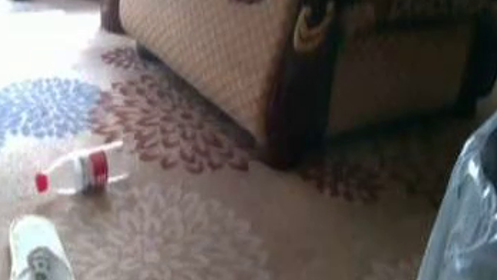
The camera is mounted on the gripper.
Give the true size of the small red-capped bottle along its longest axis.
approximately 8.1 inches

I want to know how far the small red-capped bottle is from the camera.
approximately 38.2 inches

